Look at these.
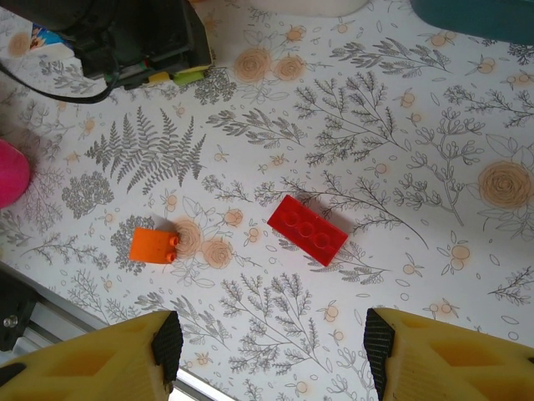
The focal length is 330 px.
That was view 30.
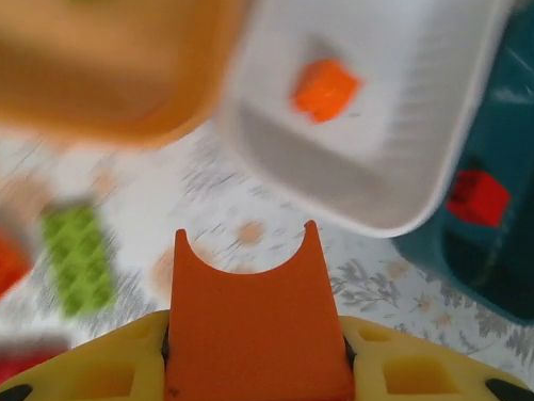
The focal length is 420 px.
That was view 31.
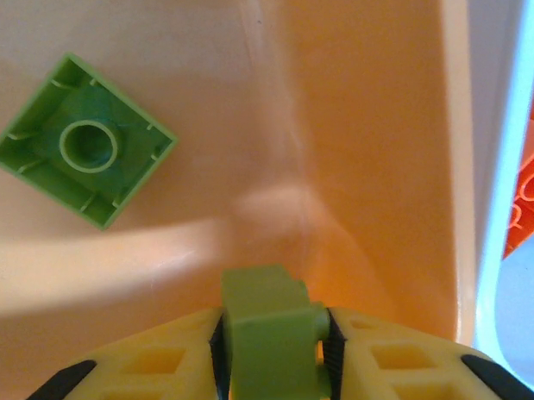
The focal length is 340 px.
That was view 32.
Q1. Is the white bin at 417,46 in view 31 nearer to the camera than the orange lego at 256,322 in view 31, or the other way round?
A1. the orange lego

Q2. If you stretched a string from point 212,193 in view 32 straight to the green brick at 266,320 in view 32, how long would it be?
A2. 5.5 centimetres

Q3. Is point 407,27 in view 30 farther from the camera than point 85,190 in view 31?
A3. yes

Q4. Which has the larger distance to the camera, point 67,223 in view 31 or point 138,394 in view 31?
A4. point 67,223 in view 31

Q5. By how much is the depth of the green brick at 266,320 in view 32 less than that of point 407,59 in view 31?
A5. 25.6 centimetres

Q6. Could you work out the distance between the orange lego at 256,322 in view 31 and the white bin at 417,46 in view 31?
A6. 31.3 centimetres

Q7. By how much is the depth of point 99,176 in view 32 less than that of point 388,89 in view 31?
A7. 23.7 centimetres

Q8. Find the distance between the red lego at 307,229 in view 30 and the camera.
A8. 27.6 centimetres

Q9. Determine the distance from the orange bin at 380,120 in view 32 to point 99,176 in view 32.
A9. 7.6 centimetres

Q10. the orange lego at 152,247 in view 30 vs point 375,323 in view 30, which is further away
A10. the orange lego at 152,247 in view 30

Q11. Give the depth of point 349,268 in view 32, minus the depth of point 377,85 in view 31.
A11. -21.2 centimetres

